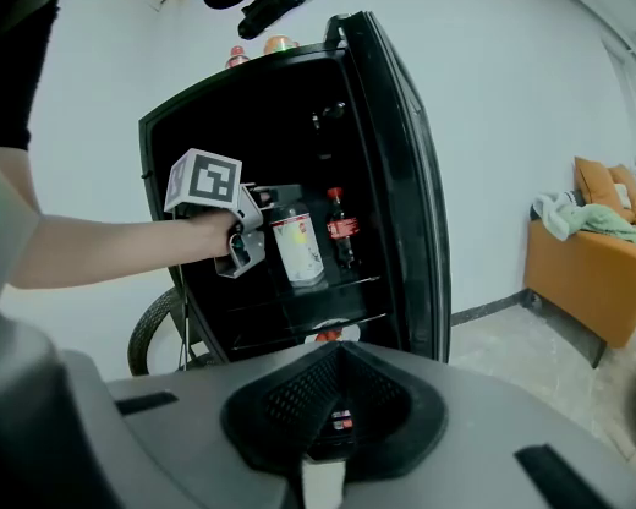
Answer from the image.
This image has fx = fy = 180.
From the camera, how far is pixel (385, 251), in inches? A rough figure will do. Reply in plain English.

The distance from the camera to pixel (385, 251) is 10 inches.

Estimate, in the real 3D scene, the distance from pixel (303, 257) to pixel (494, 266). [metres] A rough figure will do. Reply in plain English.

Pixel (494, 266) lies at a distance from pixel (303, 257) of about 1.01 metres.

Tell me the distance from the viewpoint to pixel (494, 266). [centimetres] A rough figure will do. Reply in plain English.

From the lens, pixel (494, 266) is about 69 centimetres away.

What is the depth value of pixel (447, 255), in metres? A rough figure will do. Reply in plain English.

Measured from the camera, pixel (447, 255) is 0.48 metres away.

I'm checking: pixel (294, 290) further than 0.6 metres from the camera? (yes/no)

No

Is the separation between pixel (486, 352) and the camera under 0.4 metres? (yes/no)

No

